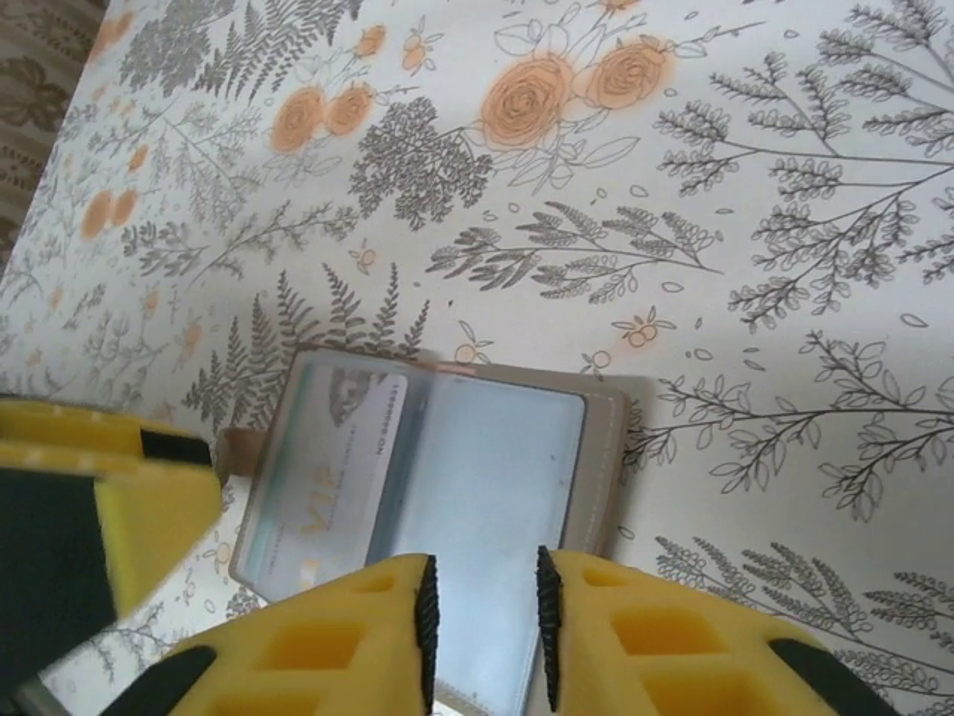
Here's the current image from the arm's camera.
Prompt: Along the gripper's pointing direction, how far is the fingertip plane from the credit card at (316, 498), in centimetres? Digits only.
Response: 10.3

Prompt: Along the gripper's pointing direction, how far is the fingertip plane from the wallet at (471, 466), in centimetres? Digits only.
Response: 8.6

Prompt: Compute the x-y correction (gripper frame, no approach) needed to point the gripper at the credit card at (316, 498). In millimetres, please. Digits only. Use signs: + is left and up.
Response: [+61, -66]

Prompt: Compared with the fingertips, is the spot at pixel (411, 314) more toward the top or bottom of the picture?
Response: top

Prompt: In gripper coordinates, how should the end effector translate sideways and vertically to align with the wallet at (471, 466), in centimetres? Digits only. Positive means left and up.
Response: [+0.4, -3.9]

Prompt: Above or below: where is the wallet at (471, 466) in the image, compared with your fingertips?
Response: above

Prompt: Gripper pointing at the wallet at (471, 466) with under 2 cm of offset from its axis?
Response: no

